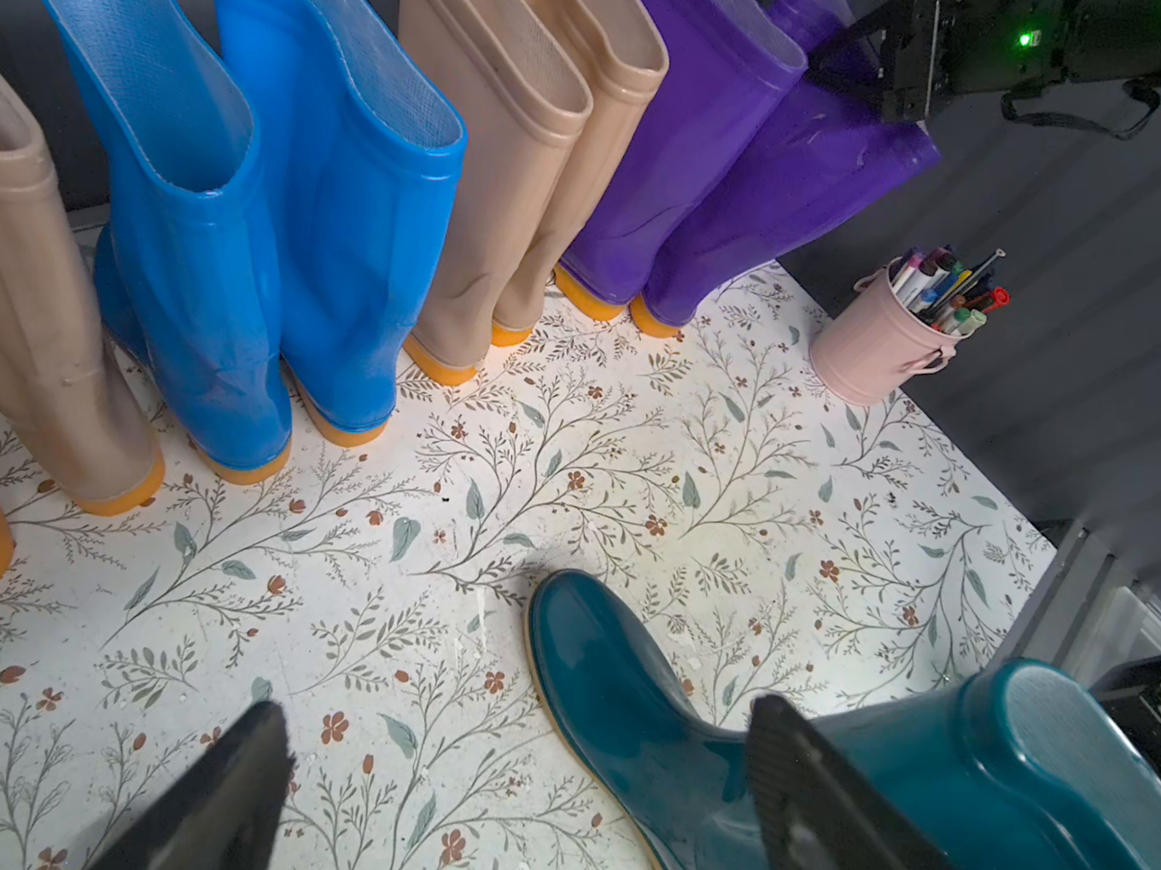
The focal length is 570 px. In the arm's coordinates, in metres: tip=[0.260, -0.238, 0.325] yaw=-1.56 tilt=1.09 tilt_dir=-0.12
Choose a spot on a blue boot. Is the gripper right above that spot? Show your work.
Blue boot: at (186, 278)
Going straight down, the gripper lands at: (388, 795)
Gap right in the image ≈ -0.114 m
Gap up in the image ≈ 0.156 m
Image right, in the arm's axes = (cos(yaw), sin(yaw)) = (cos(-1.56), sin(-1.56)) = (0.011, -1.000)
Image up, in the arm's axes = (-sin(yaw), cos(yaw)) = (1.000, 0.011)
Move = gap right * image right + gap up * image up = -0.114 * (0.011, -1.000) + 0.156 * (1.000, 0.011) = (0.155, 0.116) m
Goal = tip + move = (0.260, -0.238) + (0.155, 0.116) = (0.415, -0.122) m
Distance to move = sqrt(0.155^2 + 0.116^2) = 0.194 m
Lined up (within 0.02 m)? 0.194 >= 0.02, so no
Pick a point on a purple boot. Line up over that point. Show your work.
Purple boot: at (732, 61)
Going straight down, the gripper lands at: (388, 795)
Gap right in the image ≈ 0.156 m
Gap up in the image ≈ 0.365 m
Image right, in the arm's axes = (cos(yaw), sin(yaw)) = (cos(-1.56), sin(-1.56)) = (0.011, -1.000)
Image up, in the arm's axes = (-sin(yaw), cos(yaw)) = (1.000, 0.011)
Move = gap right * image right + gap up * image up = 0.156 * (0.011, -1.000) + 0.365 * (1.000, 0.011) = (0.367, -0.152) m
Goal = tip + move = (0.260, -0.238) + (0.367, -0.152) = (0.627, -0.390) m
Distance to move = sqrt(0.367^2 + (-0.152)^2) = 0.397 m
Lined up already (within 0.02 m)? 0.397 >= 0.02, so no
